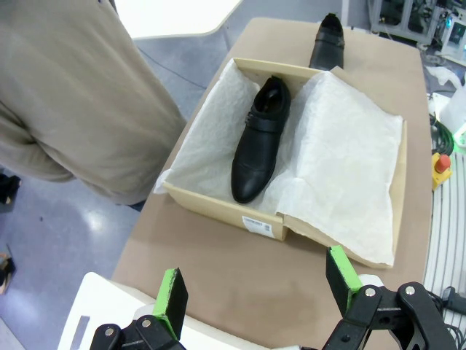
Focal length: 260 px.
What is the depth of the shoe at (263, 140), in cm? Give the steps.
Physical size ~ 7.1 cm
Opposite edges: (242, 135), (278, 145)
Size in pixels = sqrt((278 - 242)**2 + (145 - 135)**2) = 37 px
Distance from the camera = focal length * physical size / size in pixels = 260 * 7.1 / 37 = 49.9 cm
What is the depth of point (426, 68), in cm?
184.7
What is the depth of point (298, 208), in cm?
36.9
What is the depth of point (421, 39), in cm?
198.6
